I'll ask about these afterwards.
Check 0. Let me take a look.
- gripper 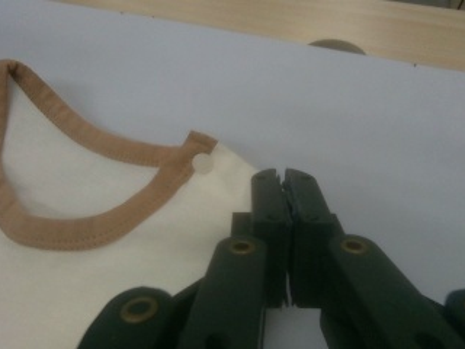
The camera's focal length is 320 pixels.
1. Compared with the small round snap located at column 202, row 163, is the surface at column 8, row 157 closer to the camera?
nope
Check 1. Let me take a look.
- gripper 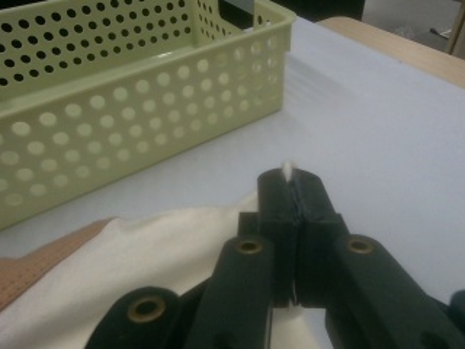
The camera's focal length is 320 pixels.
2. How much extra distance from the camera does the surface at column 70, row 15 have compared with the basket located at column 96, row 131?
The distance from the camera to the surface at column 70, row 15 exceeds that to the basket located at column 96, row 131 by 0.126 m.
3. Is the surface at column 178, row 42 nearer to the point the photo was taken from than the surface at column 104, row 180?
nope
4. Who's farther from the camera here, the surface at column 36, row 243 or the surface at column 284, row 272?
When the surface at column 36, row 243 and the surface at column 284, row 272 are compared by camera distance, the farther is the surface at column 36, row 243.
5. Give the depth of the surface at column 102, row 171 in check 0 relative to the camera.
The estimated depth of the surface at column 102, row 171 in check 0 from the camera is 0.153 m.
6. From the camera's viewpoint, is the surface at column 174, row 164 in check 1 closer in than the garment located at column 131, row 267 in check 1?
nope
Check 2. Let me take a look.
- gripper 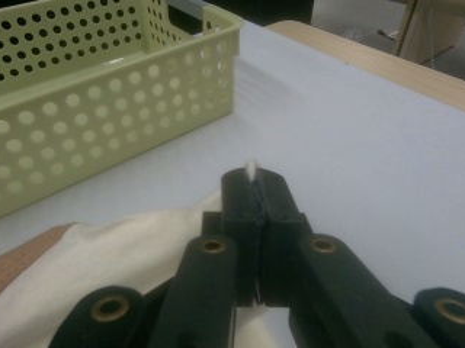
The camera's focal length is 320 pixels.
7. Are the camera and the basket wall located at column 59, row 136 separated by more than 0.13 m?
yep
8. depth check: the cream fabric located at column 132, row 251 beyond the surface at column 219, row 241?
yep
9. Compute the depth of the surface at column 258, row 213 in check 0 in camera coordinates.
Along the camera's viewing axis, the surface at column 258, row 213 in check 0 is 0.081 m out.
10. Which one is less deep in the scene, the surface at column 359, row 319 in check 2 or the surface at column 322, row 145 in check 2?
Of the surface at column 359, row 319 in check 2 and the surface at column 322, row 145 in check 2, nearest the camera position is the surface at column 359, row 319 in check 2.
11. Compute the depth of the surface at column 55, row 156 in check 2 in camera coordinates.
The surface at column 55, row 156 in check 2 lies at roughly 0.222 m from the camera.
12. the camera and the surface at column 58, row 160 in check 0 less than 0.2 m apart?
yep
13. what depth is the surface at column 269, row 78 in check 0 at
The distance between the lens and the surface at column 269, row 78 in check 0 is 0.183 m.
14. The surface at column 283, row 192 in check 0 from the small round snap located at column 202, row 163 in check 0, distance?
The segment joining the surface at column 283, row 192 in check 0 and the small round snap located at column 202, row 163 in check 0 has a length of 0.054 m.
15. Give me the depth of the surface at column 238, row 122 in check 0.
Measured from the camera, the surface at column 238, row 122 in check 0 is 0.167 m away.
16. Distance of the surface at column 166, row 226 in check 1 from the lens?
The z-distance from the camera to the surface at column 166, row 226 in check 1 is 0.216 m.
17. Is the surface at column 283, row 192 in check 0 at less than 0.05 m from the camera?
nope
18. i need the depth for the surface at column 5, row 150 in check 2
The range from the camera to the surface at column 5, row 150 in check 2 is 0.198 m.
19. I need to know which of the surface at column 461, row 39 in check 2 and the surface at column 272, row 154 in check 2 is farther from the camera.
Between the surface at column 461, row 39 in check 2 and the surface at column 272, row 154 in check 2, the object deeper in the scene is the surface at column 461, row 39 in check 2.
